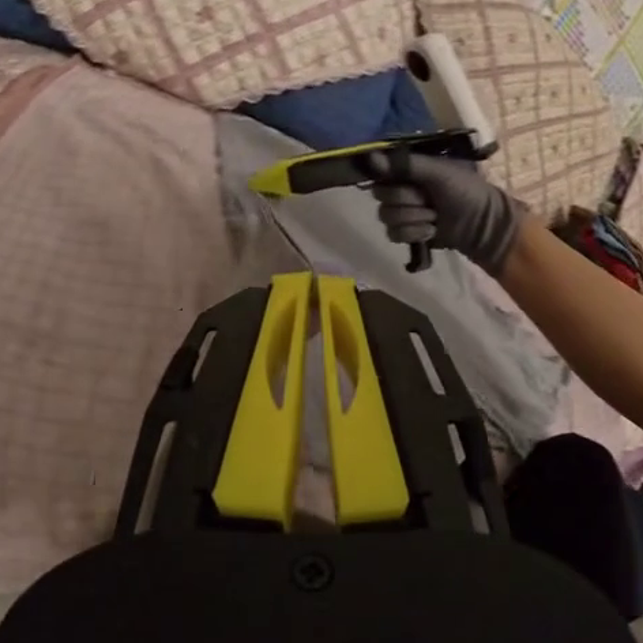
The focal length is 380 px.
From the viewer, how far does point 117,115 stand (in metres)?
0.453

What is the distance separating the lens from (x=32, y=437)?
0.208 meters

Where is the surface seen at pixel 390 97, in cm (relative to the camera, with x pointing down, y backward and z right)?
(-53.3, -81.0, 16.8)

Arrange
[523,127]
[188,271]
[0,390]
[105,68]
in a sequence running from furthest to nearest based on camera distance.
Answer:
1. [523,127]
2. [105,68]
3. [188,271]
4. [0,390]

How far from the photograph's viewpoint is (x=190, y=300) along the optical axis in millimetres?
336

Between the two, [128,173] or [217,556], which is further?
[128,173]

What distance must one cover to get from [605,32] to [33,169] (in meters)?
2.102

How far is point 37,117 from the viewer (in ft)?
1.161

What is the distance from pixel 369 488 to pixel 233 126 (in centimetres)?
69.2

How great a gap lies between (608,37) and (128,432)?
2159mm

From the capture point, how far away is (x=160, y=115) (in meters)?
0.514

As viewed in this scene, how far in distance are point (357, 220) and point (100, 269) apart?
431 millimetres

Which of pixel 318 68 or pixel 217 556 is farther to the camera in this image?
pixel 318 68

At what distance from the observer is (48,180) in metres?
0.319

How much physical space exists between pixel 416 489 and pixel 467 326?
57.5 cm

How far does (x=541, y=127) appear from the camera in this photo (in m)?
0.923

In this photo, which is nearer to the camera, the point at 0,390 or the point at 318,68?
the point at 0,390

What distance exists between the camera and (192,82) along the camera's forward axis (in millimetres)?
575

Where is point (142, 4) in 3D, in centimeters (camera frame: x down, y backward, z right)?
(-51.9, -45.5, -30.3)

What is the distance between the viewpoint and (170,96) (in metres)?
0.584

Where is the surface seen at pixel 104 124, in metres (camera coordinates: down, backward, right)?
(-0.259, -0.423, -0.296)

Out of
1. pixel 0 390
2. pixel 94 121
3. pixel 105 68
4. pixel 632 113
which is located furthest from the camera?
pixel 632 113

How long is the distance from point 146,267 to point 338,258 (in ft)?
0.875
